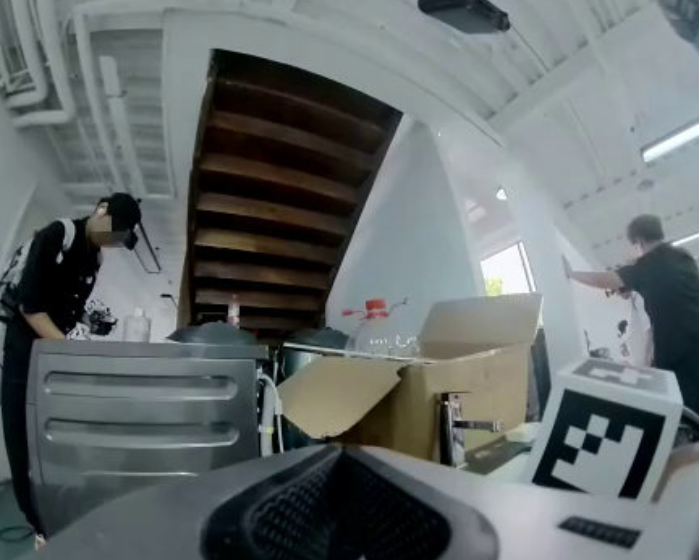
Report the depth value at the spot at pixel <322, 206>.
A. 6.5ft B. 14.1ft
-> A
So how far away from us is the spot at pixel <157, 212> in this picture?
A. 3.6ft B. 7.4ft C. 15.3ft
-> B
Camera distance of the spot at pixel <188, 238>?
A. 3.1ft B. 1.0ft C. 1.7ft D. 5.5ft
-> D
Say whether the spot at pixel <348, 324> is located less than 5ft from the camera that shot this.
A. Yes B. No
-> B
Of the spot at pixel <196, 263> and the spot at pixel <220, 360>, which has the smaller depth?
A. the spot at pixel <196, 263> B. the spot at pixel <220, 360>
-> B
